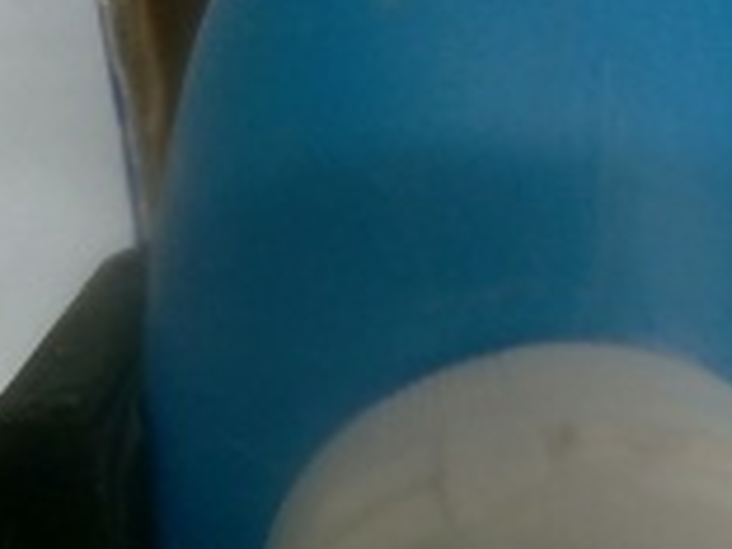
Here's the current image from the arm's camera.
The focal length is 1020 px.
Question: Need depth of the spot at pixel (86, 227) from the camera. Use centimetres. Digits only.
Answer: 33.3

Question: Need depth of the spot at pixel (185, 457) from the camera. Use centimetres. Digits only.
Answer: 7.6

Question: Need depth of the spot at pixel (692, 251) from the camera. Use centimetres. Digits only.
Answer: 6.6

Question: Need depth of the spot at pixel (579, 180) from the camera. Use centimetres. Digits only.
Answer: 6.5

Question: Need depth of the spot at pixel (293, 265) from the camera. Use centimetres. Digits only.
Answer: 6.9

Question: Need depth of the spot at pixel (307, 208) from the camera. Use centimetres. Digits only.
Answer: 6.9

